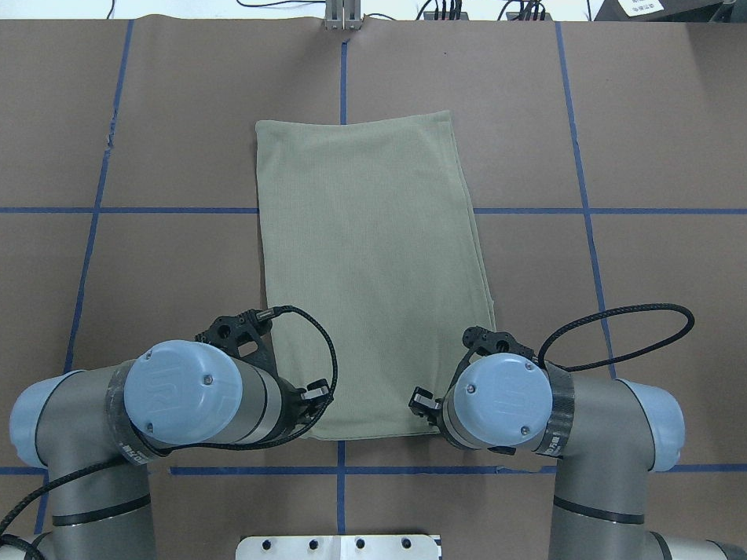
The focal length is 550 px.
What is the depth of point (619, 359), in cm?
82.1
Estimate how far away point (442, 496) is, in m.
0.748
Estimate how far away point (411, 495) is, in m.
0.748
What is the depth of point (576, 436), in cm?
47.3
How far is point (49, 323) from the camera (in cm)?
82.4
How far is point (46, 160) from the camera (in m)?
0.931
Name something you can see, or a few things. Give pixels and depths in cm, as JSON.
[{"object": "aluminium frame post", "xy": [342, 12], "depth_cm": 99.1}]
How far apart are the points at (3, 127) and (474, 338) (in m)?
0.870
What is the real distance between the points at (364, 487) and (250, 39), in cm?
80.8
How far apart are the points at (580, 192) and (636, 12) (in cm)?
45.4
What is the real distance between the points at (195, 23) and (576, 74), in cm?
71.2
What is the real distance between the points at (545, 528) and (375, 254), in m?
0.452
